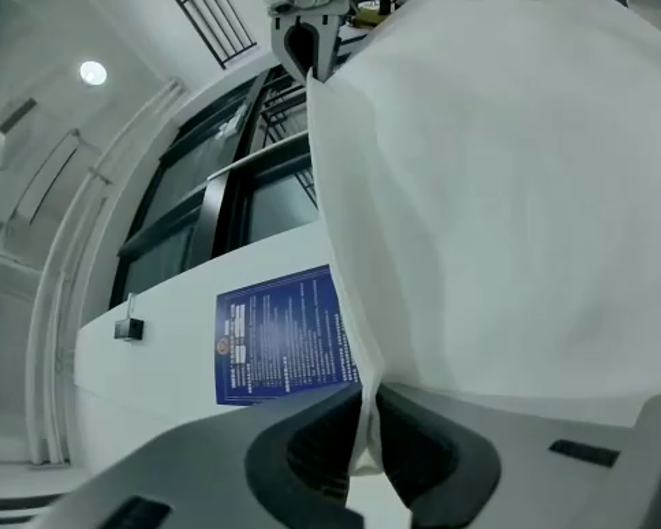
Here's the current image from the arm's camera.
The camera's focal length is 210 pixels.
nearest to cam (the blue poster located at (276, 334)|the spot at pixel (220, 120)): The blue poster located at (276, 334).
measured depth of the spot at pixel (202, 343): 0.54m.
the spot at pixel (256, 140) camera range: 1.58m.
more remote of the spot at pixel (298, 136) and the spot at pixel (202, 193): The spot at pixel (202, 193).
